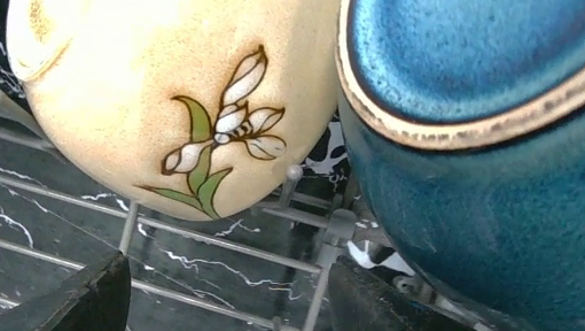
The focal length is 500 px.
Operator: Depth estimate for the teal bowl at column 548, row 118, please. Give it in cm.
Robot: Depth: 6.8 centimetres.
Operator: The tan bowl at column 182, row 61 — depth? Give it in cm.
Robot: 11.8 centimetres, roughly.
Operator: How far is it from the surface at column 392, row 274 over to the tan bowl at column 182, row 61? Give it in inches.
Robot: Around 6.8 inches.
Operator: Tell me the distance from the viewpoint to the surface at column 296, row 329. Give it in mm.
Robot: The surface at column 296, row 329 sits about 249 millimetres away.
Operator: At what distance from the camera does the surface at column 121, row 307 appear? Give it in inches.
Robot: 5.2 inches from the camera.
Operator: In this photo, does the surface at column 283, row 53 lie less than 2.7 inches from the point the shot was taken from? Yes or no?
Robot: no
